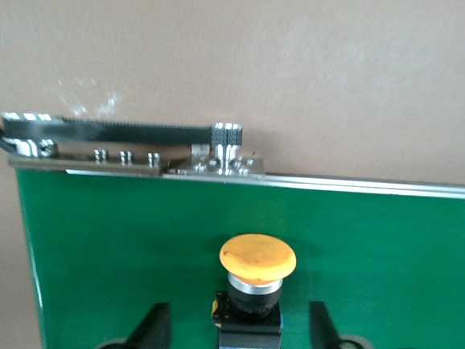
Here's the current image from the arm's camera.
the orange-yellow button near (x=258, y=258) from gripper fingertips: 3.2 cm
